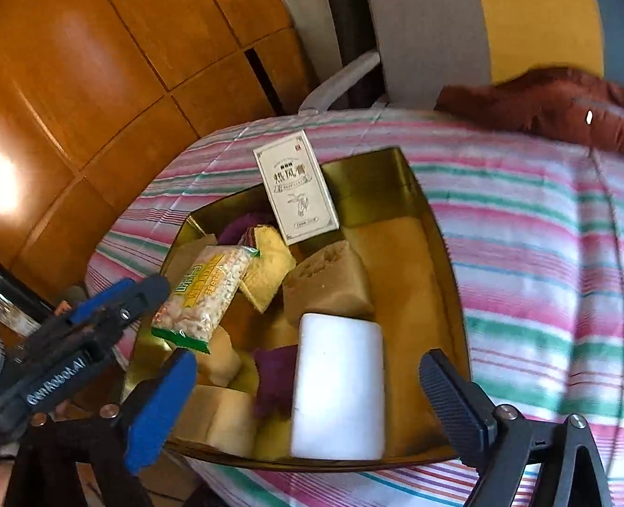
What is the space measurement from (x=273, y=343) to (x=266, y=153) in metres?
0.17

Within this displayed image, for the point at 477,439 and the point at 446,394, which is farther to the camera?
the point at 446,394

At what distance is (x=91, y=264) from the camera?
1.744 ft

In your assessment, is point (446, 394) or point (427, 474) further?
point (427, 474)

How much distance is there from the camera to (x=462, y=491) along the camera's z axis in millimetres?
112

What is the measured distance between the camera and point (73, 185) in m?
0.57

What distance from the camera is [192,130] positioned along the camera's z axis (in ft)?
2.82

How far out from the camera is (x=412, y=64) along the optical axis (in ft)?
2.43

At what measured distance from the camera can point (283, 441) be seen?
179mm

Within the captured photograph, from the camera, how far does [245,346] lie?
246 mm

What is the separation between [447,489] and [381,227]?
0.768 feet

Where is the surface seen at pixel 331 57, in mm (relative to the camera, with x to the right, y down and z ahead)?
(95, -950, 1150)

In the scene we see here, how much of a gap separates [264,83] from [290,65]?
185 millimetres

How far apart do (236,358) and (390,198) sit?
220mm

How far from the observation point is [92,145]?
1.951ft

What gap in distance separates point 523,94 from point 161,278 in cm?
41.5

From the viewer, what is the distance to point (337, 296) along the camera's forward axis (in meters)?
0.20

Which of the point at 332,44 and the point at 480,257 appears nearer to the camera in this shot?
the point at 480,257

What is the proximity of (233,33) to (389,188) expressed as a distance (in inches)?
40.82

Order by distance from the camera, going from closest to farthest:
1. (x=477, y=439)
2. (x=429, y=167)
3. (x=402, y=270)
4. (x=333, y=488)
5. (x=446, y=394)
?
1. (x=477, y=439)
2. (x=446, y=394)
3. (x=333, y=488)
4. (x=402, y=270)
5. (x=429, y=167)

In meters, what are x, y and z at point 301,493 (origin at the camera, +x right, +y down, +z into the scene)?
(-0.007, 0.165, 0.147)

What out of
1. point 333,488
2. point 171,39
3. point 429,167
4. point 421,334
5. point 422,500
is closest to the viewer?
point 422,500

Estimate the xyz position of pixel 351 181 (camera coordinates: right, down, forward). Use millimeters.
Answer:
(43, -78, 306)
